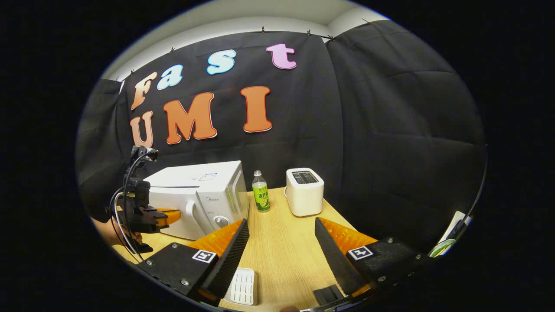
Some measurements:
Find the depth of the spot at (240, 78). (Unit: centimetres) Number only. 64.1
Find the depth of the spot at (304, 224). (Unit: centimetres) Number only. 44.6
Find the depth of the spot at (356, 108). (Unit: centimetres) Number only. 65.8
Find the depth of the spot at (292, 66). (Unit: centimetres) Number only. 66.9
